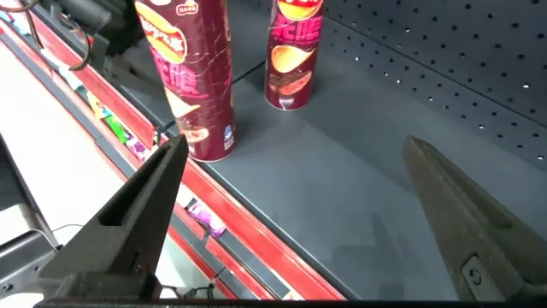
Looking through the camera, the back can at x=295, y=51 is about 304 millimeters away.
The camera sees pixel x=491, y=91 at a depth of 341 millimeters.
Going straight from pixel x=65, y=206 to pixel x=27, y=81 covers 845 millimeters.
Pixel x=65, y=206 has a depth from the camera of 1210 millimeters.
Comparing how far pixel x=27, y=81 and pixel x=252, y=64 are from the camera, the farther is pixel x=27, y=81.
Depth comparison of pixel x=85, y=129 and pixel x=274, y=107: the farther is pixel x=85, y=129.
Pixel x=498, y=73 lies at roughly 325 millimeters from the camera.
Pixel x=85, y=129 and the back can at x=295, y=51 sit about 1405 millimeters from each other.
